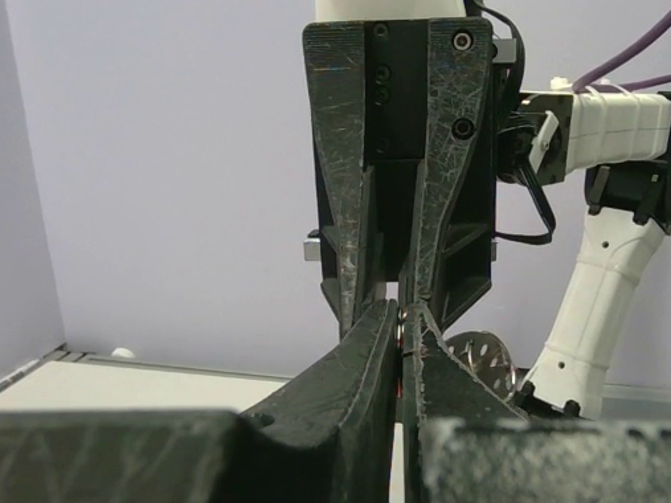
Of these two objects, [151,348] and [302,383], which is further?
[151,348]

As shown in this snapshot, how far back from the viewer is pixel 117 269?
0.981 meters

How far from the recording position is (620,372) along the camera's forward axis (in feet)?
2.594

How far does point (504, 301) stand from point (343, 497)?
79.2 cm

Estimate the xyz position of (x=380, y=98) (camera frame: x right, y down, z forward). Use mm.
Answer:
(17, -56, 211)

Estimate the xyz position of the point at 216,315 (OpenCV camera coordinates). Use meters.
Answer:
(-0.184, 0.102, 0.951)

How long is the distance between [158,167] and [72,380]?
340mm

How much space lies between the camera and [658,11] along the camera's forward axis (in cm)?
65.7

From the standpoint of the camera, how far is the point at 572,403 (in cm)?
48.6

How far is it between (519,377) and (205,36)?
2.159 feet

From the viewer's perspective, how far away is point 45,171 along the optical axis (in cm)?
96.5

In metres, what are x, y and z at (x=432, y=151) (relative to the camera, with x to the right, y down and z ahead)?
(0.032, -0.033, 0.187)

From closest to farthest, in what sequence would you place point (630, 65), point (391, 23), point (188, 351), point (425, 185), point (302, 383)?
point (302, 383), point (425, 185), point (391, 23), point (630, 65), point (188, 351)

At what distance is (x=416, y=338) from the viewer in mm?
114

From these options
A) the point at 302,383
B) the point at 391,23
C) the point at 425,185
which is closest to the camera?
the point at 302,383

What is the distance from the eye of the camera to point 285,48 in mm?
791

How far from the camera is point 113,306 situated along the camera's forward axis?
100.5 centimetres

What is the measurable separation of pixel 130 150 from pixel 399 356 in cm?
86.4

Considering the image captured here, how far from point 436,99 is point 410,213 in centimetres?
4.7

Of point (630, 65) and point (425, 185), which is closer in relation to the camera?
point (425, 185)

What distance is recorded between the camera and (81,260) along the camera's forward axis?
0.997m

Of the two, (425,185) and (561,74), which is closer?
(425,185)

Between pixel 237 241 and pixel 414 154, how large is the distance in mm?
708
